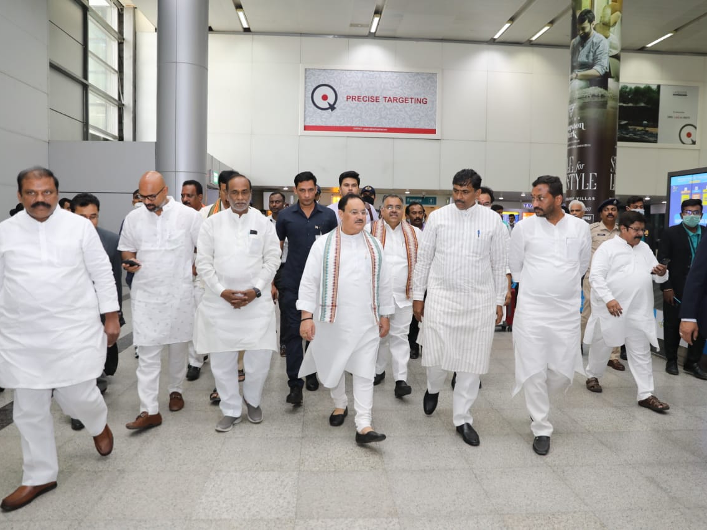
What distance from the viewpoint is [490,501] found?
2835 millimetres

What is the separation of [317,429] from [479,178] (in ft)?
7.01

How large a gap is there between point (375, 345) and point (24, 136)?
368 inches

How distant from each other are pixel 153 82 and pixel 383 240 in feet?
41.8

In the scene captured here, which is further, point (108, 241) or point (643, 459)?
point (108, 241)

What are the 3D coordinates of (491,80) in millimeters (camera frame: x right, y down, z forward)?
(3947, -5276, 15462)

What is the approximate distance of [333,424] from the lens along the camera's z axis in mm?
3946

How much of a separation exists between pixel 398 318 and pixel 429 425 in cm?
113

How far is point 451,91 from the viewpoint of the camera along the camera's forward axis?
15370 mm

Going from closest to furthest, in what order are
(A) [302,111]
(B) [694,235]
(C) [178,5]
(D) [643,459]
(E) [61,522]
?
(E) [61,522], (D) [643,459], (B) [694,235], (C) [178,5], (A) [302,111]

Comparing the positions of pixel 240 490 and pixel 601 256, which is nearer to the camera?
pixel 240 490

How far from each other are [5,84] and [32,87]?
857 mm

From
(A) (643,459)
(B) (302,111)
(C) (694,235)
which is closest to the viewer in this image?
(A) (643,459)

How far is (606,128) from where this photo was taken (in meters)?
9.20

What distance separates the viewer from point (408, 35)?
49.1 feet

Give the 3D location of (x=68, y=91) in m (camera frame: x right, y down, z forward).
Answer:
(-6.29, -3.85, 11.97)

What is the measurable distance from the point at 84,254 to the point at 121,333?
4.62 metres

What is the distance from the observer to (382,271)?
379 centimetres

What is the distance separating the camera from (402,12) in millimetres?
13436

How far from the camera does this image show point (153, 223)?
392 cm

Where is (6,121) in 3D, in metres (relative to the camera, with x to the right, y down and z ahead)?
(-6.03, -2.50, 9.43)

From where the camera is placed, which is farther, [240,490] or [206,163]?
[206,163]

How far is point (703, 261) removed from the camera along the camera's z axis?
3238 mm
